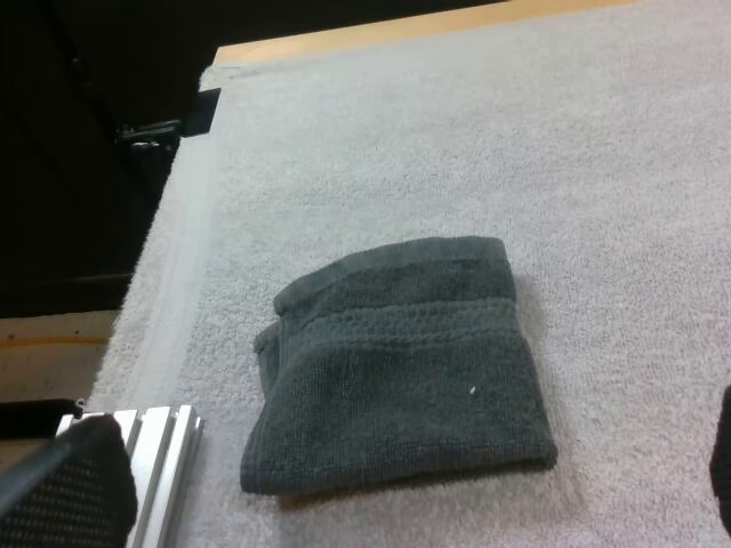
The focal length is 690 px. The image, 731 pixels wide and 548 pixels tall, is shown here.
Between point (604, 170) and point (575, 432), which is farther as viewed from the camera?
point (604, 170)

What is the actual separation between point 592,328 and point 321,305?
14.5 centimetres

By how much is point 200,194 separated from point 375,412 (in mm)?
252

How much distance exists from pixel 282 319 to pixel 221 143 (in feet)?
0.715

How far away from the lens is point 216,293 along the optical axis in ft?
1.412

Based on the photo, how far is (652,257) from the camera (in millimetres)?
388

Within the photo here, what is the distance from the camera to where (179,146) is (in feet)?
1.876

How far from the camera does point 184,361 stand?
395 mm

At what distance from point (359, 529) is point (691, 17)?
47.0cm

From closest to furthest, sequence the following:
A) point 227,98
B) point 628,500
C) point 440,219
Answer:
1. point 628,500
2. point 440,219
3. point 227,98

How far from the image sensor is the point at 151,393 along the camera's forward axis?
1.254 feet

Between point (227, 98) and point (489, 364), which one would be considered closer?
point (489, 364)

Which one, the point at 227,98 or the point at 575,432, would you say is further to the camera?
the point at 227,98

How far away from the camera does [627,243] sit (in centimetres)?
39.8

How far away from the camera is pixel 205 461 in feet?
1.135

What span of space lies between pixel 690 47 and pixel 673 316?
0.264 m

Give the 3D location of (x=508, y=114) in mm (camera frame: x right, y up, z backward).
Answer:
(93, 124, -504)

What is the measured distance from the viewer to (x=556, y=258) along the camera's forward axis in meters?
0.400

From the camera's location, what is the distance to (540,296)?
0.382 m

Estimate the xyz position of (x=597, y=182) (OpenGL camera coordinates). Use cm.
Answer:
(13.6, 6.5, -43.8)

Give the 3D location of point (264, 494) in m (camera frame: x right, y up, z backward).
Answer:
(-0.051, -0.093, -0.309)

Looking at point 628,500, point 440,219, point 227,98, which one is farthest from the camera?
point 227,98

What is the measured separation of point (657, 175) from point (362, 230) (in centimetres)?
18.6
